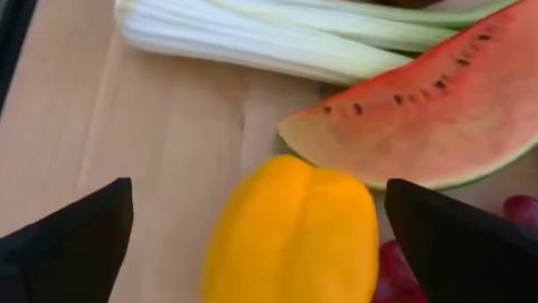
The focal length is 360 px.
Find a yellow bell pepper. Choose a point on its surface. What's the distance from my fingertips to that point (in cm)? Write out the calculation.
Where the fingertips would meet: at (267, 191), depth ≈ 10.9 cm
Yellow bell pepper: at (290, 273), depth ≈ 12.6 cm
Ahead = object depth − fingertip depth = 12.6 − 10.9 = 1.7 cm
Right of the fingertips ≈ 1.0 cm
Down from the fingertips ≈ 3.2 cm
Straight-line distance = √(ahead² + right² + down²) = √(1.7² + 1.0² + 3.2²) = 3.8 cm
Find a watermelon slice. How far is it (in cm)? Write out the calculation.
Position in the image: (435, 122)
Opposite edges: (417, 59), (476, 178)
Size in the image = √((476 − 417)² + (178 − 59)²) = 133 px
Actual size ≈ 6.4 cm
Distance from the camera = focal length × actual size ÷ size in the image = 360 × 6.4 ÷ 133 = 17.3 cm
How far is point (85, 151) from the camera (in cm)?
20.8
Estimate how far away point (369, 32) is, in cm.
20.1
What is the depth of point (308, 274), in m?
0.125
